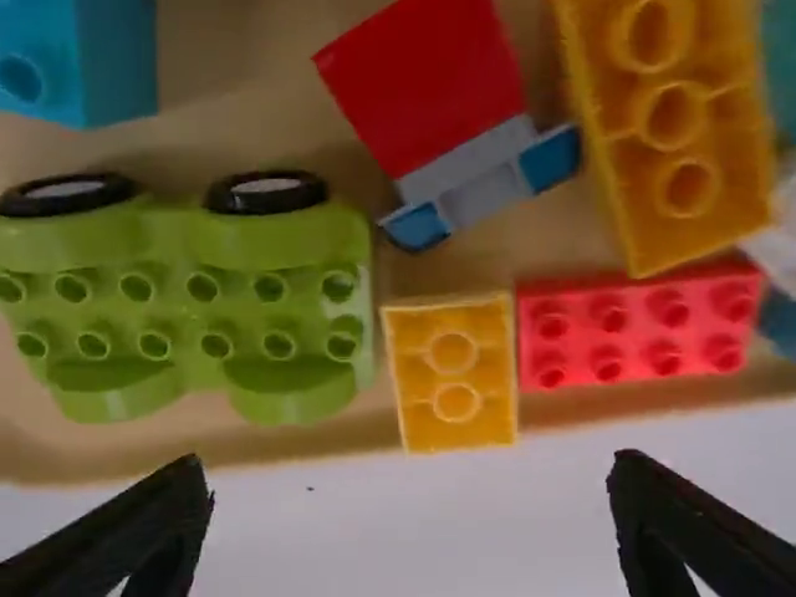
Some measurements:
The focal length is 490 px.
More than 0.044m wide: is that true of the small yellow-orange block at <450, 374>? (yes/no)
No.

which one closer to camera, the blue block at <87, 64> or the small yellow-orange block at <450, 374>? Tell me briefly.
The blue block, it seems.

Which has more distance from the camera: the longer orange block at <672, 118> or the red block at <637, 326>? Tell me briefly.
Farther: the red block

